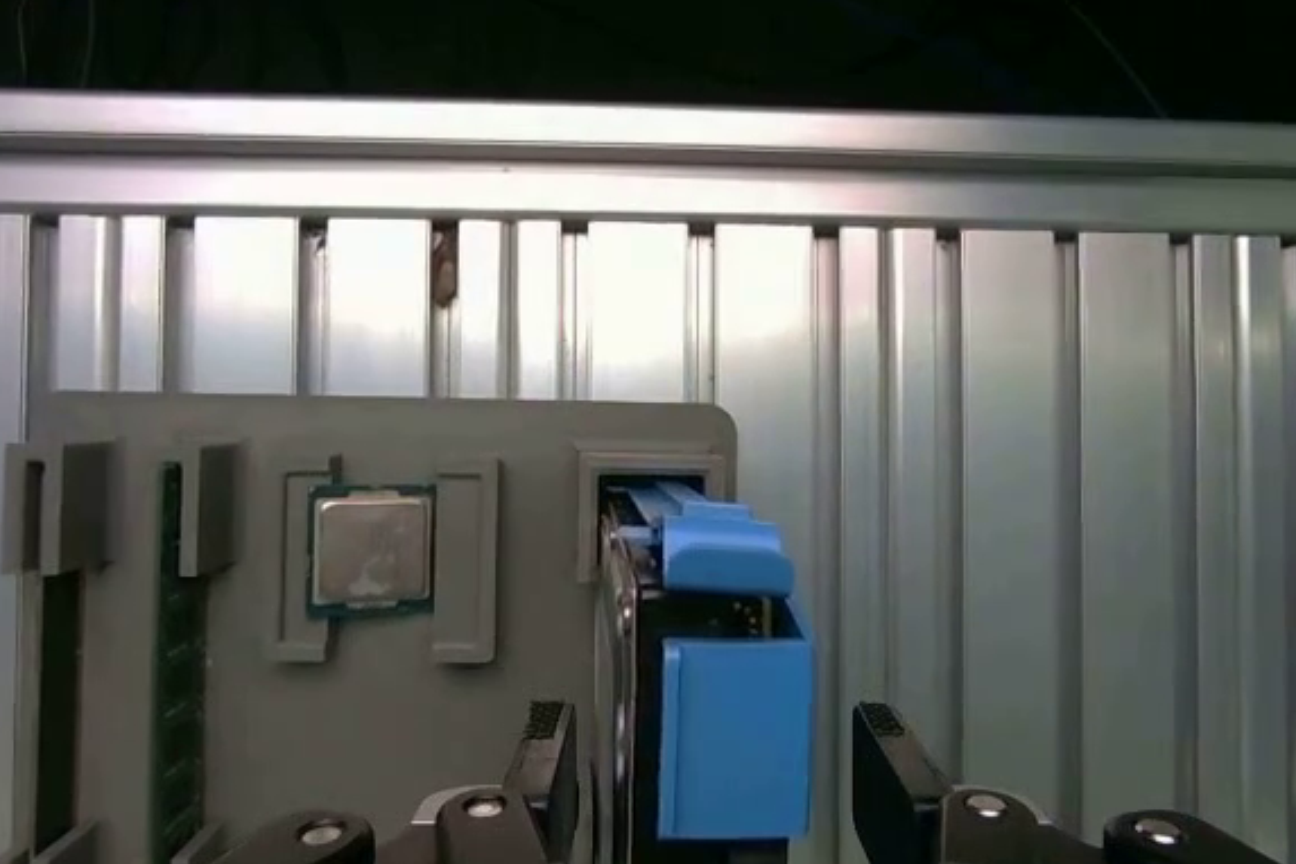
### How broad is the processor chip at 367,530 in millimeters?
33

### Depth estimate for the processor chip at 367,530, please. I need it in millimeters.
255

